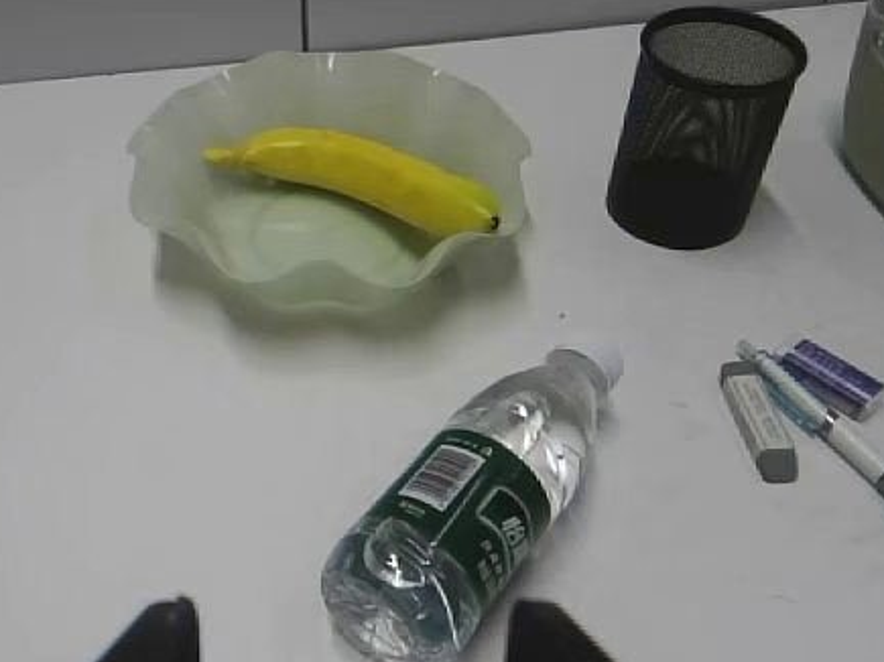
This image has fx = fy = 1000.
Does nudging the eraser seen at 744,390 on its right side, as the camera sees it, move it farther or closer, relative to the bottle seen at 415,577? closer
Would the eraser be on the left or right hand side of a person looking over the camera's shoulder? right
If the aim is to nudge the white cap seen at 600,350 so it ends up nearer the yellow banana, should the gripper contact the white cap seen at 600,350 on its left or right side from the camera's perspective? right
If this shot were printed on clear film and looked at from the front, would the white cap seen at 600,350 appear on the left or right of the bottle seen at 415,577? right
